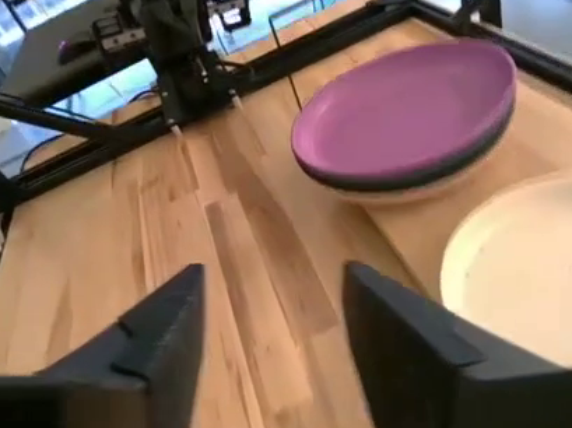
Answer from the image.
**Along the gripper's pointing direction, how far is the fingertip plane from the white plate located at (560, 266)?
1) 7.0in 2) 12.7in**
1

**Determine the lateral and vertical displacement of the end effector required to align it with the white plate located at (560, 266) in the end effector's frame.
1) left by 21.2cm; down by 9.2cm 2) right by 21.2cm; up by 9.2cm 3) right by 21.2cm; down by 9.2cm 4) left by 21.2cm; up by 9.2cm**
3

